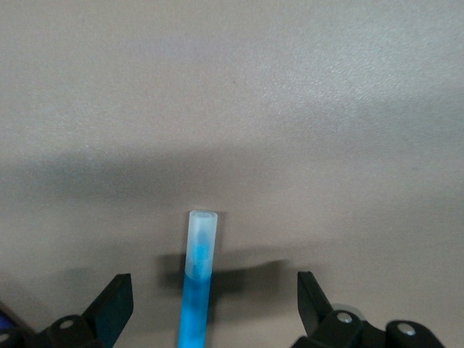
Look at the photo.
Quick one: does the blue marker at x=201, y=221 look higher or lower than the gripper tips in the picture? Higher.
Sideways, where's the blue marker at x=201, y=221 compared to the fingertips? Left by 6mm.
